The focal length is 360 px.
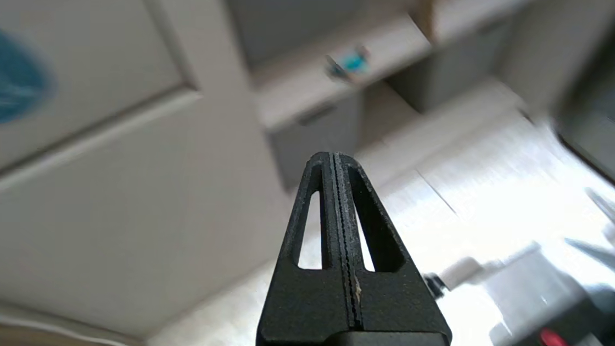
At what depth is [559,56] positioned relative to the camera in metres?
0.823

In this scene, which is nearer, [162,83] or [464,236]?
[162,83]

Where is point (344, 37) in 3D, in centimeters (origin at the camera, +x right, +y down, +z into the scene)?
(6.1, -22.2, 58.6)

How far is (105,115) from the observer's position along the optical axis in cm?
34.8

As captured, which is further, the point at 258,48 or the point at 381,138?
the point at 381,138

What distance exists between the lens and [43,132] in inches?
12.82

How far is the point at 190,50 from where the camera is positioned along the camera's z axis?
1.111 feet

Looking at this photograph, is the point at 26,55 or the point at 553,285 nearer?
the point at 26,55

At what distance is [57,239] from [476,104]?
3.223ft

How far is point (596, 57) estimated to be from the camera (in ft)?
2.602

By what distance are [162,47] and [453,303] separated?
518 millimetres

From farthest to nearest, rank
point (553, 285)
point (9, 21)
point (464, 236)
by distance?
point (464, 236)
point (553, 285)
point (9, 21)

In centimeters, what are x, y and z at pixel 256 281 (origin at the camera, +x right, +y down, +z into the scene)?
(-11.8, 25.2, 82.0)

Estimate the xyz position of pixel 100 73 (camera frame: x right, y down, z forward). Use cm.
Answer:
(-18.5, -8.9, 31.5)

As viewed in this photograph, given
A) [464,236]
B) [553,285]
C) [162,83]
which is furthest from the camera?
[464,236]

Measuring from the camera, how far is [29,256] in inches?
16.18

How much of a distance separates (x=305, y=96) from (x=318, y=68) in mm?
59

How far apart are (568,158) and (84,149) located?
1.007m

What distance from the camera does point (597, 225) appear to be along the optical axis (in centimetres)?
78.4

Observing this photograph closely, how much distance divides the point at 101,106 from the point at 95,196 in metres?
0.120

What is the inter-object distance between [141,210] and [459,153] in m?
0.796

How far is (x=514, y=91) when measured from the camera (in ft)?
3.200

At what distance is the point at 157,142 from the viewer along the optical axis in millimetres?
397
